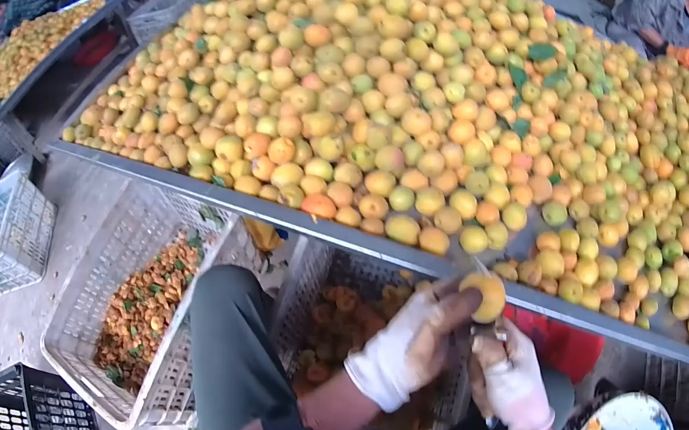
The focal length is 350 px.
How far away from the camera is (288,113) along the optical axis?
0.53 meters

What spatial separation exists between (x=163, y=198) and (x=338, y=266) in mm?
532

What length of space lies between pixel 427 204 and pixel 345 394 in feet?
1.01

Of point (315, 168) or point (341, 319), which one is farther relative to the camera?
point (341, 319)

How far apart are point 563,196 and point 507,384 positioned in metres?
0.39

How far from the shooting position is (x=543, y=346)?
0.77 m

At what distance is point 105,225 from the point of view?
71.0 cm

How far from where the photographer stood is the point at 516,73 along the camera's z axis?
548 millimetres

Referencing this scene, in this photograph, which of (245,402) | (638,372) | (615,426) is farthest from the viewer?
(638,372)

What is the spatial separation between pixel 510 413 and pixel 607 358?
2.510 feet

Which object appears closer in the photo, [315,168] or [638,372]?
[315,168]

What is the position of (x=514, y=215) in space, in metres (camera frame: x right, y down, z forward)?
(0.262, -0.005, 0.493)

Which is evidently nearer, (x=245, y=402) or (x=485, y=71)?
(x=245, y=402)

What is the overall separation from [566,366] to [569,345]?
0.06 m

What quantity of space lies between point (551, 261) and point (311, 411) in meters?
0.38

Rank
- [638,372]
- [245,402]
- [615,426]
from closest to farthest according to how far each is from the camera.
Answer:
[245,402]
[615,426]
[638,372]

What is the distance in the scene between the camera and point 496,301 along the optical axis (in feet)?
0.90

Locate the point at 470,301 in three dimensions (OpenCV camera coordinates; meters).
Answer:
(0.102, 0.069, 0.261)

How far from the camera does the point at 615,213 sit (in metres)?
0.45

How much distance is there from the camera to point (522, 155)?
0.55 metres

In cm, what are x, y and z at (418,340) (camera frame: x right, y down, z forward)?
(6.1, 10.4, 27.1)

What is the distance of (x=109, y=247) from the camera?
735 mm

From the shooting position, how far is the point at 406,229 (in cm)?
46.9
